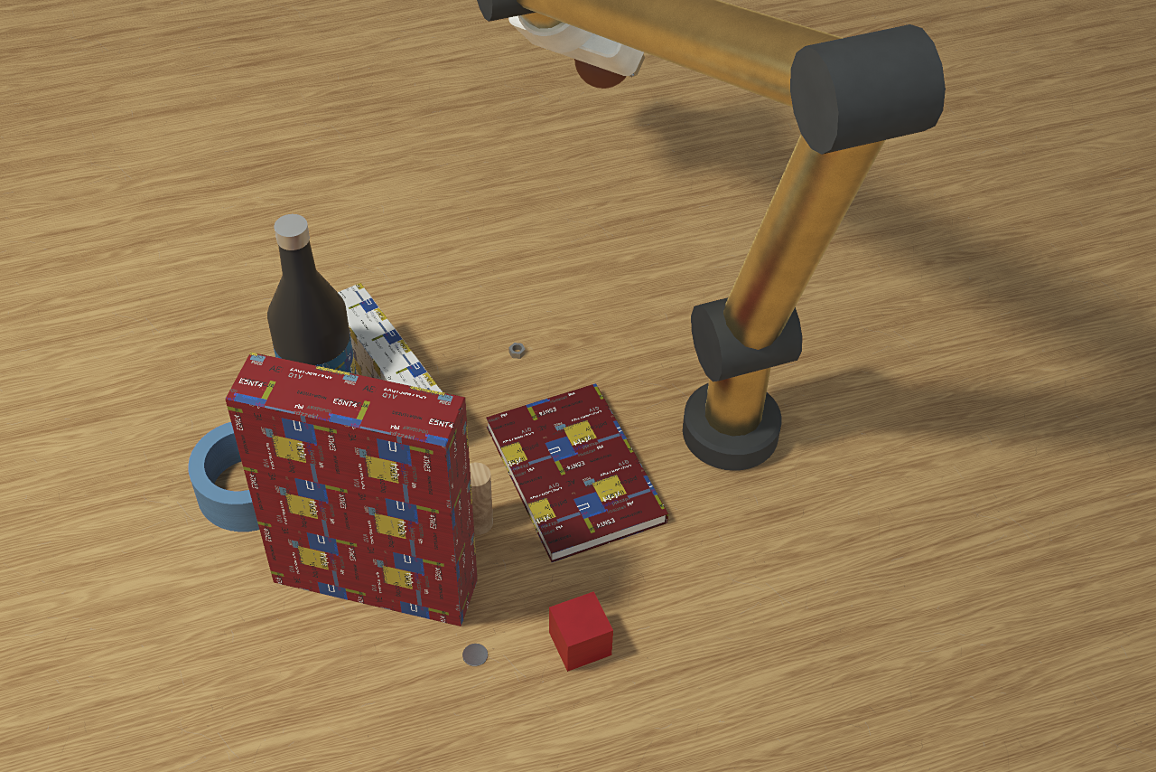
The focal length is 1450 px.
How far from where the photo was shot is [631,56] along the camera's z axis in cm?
156.5

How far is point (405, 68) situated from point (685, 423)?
721mm

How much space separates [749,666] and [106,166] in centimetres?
102.5

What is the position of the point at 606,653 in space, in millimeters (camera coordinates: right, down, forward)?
(27, 252, 1371)

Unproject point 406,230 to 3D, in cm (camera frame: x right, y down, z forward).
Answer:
(-20.6, -18.7, 174.8)

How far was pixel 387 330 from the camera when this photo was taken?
59.59 inches

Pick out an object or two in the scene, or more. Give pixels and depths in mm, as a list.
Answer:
- book (575, 472): 1497 mm
- coin (475, 654): 1374 mm

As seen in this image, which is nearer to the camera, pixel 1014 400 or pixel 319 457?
pixel 319 457

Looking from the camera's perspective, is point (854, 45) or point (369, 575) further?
point (369, 575)

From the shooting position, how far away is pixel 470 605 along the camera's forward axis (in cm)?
141.2

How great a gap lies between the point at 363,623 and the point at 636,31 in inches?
24.03

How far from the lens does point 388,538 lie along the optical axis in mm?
1308

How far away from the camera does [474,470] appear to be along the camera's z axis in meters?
1.42

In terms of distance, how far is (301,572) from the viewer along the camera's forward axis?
1.40 m

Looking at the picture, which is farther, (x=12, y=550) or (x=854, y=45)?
(x=12, y=550)

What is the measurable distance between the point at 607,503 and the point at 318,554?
0.30 m

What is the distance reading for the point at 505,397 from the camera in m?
1.58

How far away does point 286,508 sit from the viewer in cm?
131.4
